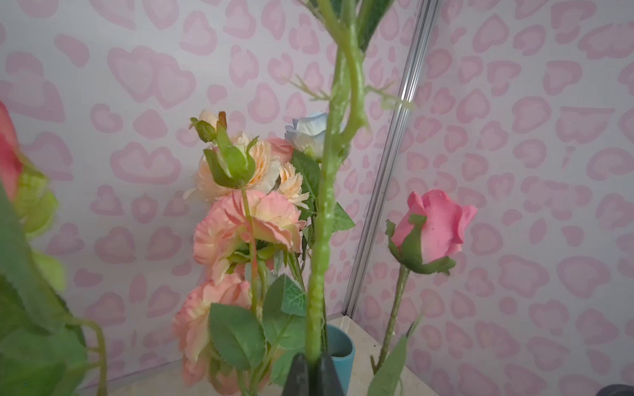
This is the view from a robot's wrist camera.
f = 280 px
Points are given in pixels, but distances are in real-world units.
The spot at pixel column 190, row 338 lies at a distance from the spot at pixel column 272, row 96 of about 496 mm.
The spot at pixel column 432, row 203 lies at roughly 206 mm from the camera.
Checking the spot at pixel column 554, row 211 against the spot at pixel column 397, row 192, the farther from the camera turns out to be the spot at pixel column 397, row 192.
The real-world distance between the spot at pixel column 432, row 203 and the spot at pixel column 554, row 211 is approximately 521 mm.
